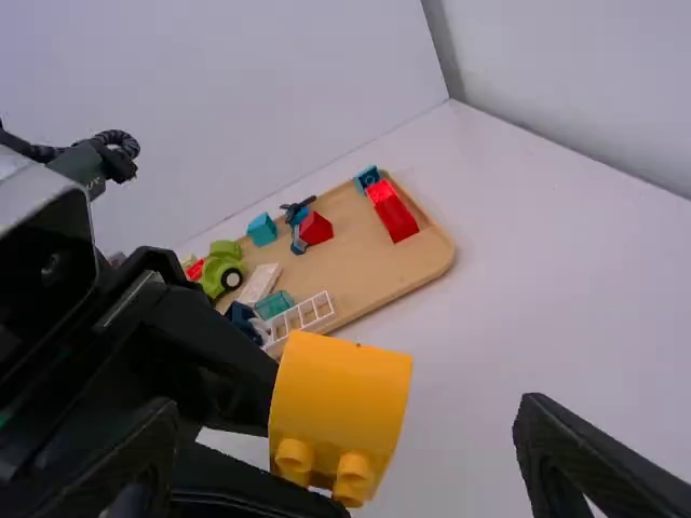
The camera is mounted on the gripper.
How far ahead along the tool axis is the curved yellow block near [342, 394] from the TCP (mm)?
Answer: 7 mm
